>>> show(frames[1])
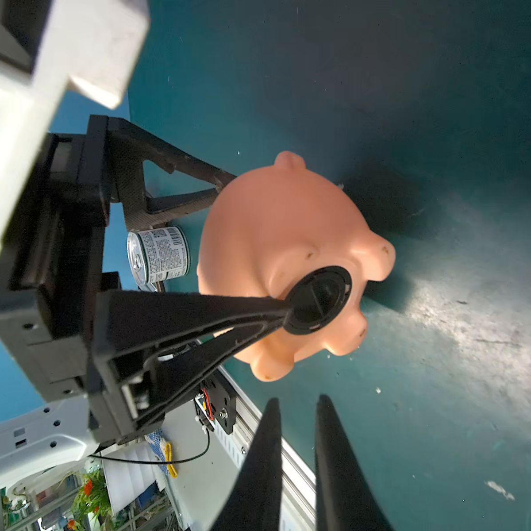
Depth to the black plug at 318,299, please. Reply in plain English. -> 15.3 cm, roughly.
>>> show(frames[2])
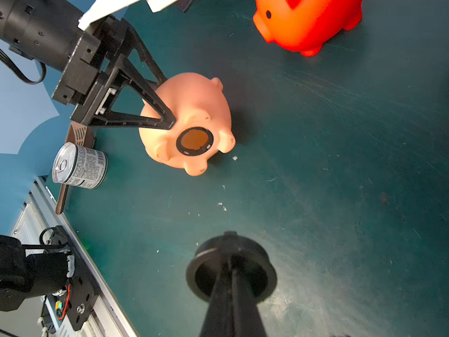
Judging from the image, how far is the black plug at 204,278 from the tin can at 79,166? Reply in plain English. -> About 41.3 cm, straight-line.
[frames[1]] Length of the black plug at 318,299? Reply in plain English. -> About 4.2 cm, I think.
